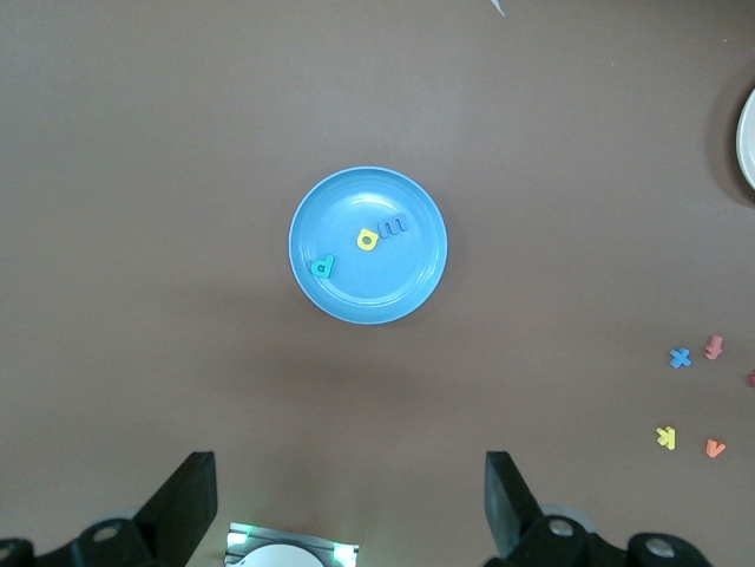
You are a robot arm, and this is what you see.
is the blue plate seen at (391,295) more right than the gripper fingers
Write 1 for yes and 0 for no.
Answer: 1
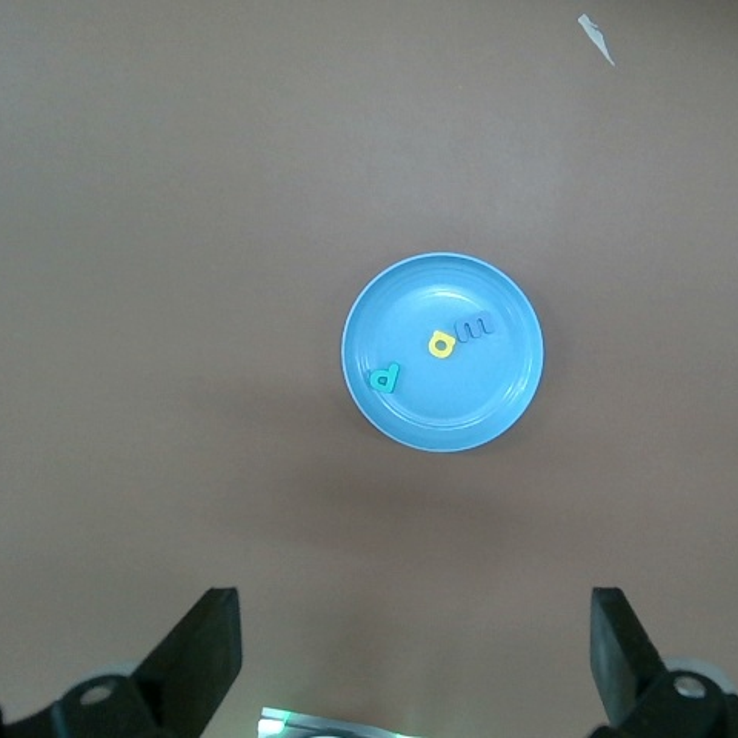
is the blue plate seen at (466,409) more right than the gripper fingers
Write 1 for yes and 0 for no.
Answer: 1
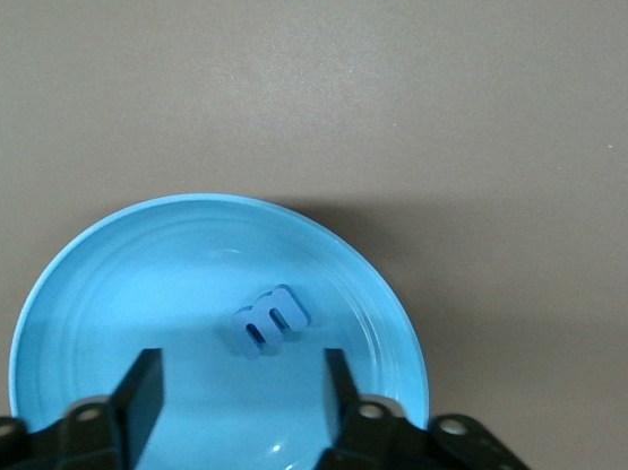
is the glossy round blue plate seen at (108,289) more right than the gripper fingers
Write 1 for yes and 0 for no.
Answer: 0
